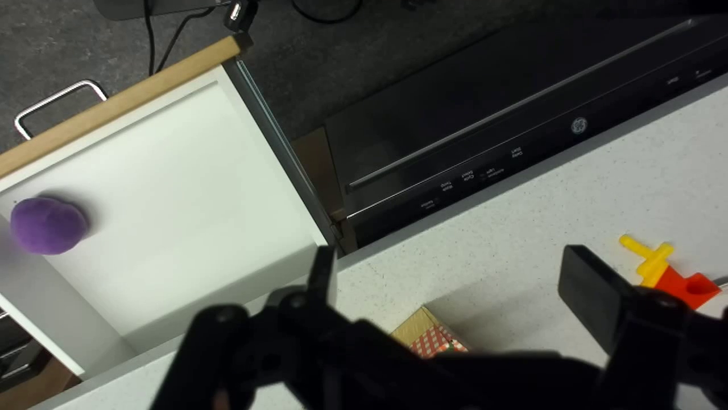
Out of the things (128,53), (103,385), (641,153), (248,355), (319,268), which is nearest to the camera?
(248,355)

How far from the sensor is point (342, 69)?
1.200 metres

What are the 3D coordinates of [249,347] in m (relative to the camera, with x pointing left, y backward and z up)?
(0.030, -0.110, -0.037)

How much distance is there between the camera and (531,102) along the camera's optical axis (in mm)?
590

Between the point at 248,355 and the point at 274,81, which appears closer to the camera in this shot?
the point at 248,355

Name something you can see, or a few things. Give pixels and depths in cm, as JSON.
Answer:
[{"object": "drawer", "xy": [188, 188], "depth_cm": 56.3}, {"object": "metal handle", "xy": [54, 98], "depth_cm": 47.7}]

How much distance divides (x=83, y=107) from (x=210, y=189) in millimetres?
843

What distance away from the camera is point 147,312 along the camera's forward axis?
63.7 cm

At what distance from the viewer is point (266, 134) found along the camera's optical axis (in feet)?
1.607

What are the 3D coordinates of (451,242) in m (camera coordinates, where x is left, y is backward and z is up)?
(-0.099, -0.482, -0.043)

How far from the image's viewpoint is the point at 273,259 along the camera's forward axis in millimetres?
625

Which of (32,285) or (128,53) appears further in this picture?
(128,53)

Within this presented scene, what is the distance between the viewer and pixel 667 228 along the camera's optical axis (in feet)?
1.638

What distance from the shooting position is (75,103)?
3.735 feet

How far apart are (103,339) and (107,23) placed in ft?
2.781

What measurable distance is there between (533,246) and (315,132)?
0.784m

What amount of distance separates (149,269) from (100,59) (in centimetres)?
78.9

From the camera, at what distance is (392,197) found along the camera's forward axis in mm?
526
